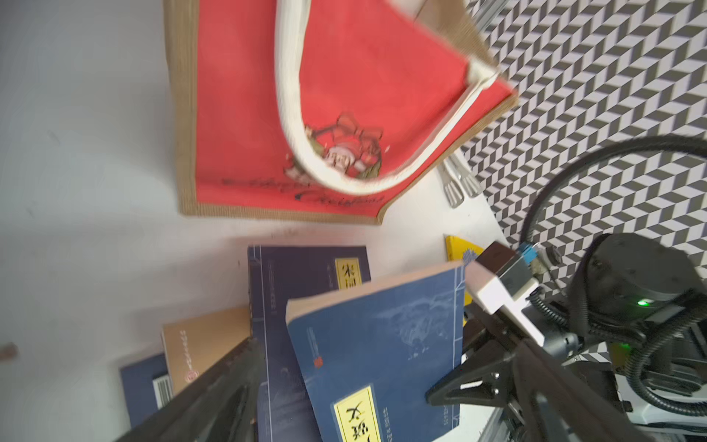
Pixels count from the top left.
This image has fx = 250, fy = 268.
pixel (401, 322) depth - 19 cm.
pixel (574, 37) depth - 53 cm.
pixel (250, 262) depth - 24 cm.
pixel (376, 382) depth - 20 cm.
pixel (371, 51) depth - 16 cm.
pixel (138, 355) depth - 20 cm.
